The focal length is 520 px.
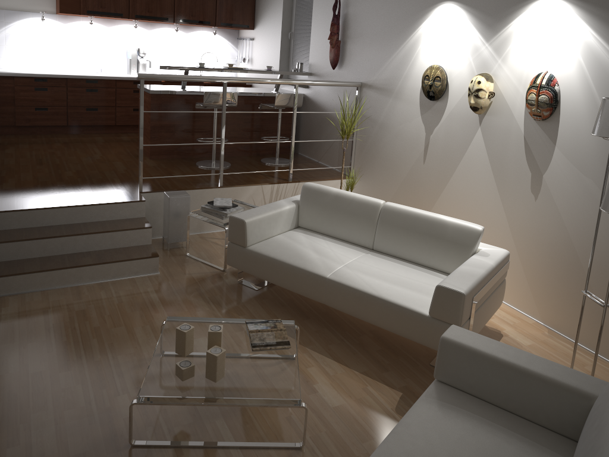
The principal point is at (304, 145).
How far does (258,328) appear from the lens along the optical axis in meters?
2.82

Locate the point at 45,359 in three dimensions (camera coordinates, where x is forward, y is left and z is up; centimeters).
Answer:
(292, 145, -120)

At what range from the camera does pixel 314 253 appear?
12.0 ft

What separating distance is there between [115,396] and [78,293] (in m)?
1.22

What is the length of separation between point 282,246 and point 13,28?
18.0 feet

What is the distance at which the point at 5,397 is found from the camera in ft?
8.49

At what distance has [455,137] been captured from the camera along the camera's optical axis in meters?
4.40

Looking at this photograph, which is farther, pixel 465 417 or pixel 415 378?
pixel 415 378

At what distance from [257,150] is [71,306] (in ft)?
11.0

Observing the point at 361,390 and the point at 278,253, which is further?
the point at 278,253

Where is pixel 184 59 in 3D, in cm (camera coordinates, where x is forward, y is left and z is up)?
(821, 189, 134)

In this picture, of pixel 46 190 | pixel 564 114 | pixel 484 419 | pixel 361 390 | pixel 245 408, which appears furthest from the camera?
pixel 46 190

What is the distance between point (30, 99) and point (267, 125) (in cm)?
310

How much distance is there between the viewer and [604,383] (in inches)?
81.8

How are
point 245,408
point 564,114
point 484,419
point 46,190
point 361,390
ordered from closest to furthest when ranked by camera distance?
1. point 484,419
2. point 245,408
3. point 361,390
4. point 564,114
5. point 46,190

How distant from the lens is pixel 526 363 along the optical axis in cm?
218

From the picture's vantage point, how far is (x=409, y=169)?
492cm

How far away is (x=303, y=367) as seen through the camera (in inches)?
118

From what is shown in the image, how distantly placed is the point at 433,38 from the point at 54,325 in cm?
366

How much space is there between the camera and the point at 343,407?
2.69 meters

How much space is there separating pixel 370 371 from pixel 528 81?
2.27 meters

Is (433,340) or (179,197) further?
(179,197)

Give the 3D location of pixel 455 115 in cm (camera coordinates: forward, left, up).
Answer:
(439, -127, 25)
